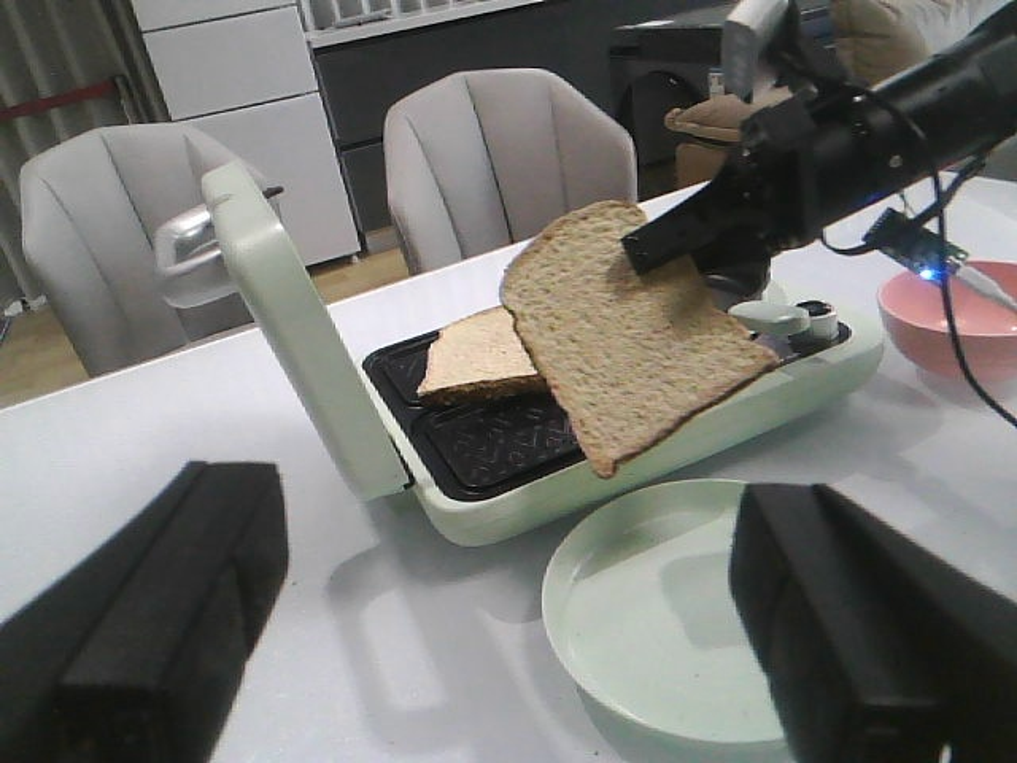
**Is the slice at (633, 350) more than 200 mm in width?
1. No
2. Yes**
1

**How far is the pink bowl at (909, 301) from the slice at (633, 350)?
1. 958 mm
2. 1614 mm
3. 569 mm
4. 337 mm**
4

